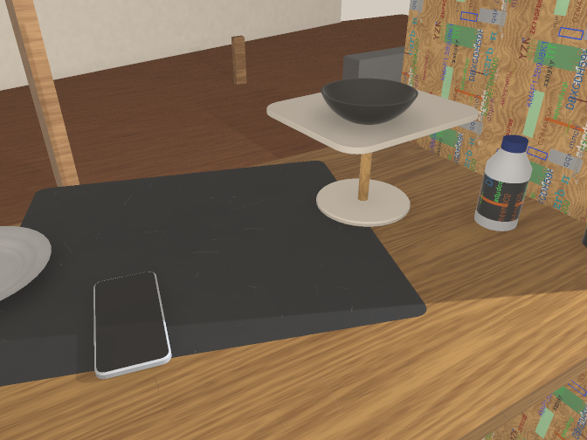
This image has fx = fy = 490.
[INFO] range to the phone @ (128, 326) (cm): 49
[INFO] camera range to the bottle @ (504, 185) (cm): 63
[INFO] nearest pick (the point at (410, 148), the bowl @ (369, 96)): bowl @ (369, 96)
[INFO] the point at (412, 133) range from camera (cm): 58
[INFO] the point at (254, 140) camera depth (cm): 260
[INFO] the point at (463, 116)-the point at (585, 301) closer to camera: point at (585, 301)
